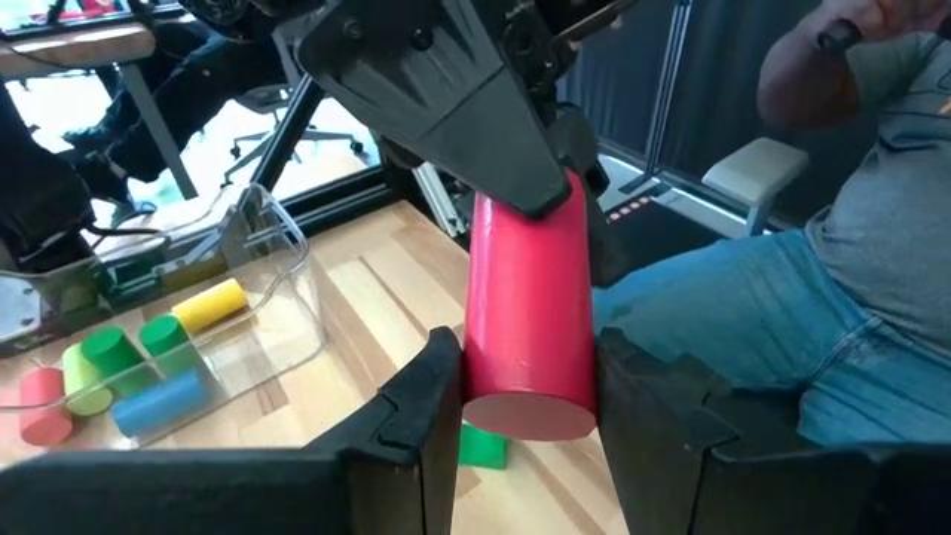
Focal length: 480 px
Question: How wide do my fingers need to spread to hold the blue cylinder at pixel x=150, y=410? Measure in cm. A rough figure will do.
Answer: 3 cm, roughly.

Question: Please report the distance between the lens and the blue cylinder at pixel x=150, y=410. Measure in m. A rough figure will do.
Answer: Somewhere near 0.37 m.

